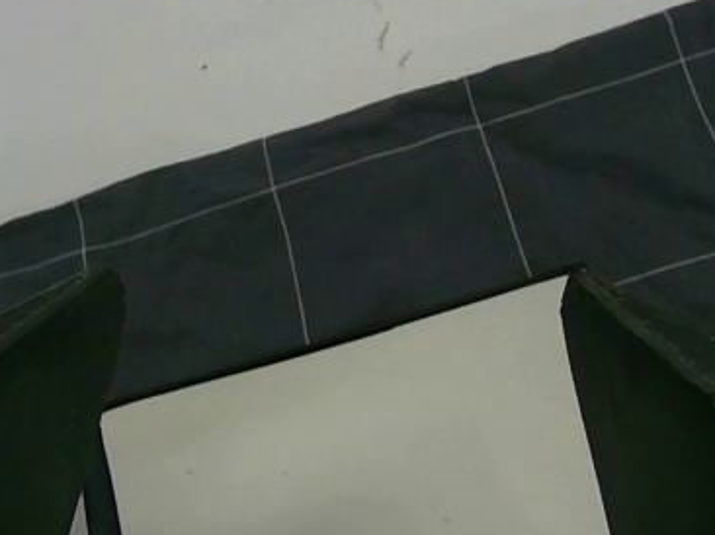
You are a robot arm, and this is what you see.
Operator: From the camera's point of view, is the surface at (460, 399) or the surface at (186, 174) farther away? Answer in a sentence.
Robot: When the surface at (186, 174) and the surface at (460, 399) are compared by camera distance, the farther is the surface at (186, 174).
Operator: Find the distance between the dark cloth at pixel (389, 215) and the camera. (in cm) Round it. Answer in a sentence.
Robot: The depth of the dark cloth at pixel (389, 215) is 35 centimetres.
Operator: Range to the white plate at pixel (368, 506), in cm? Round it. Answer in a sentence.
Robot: Looking through the camera, the white plate at pixel (368, 506) is about 31 centimetres away.
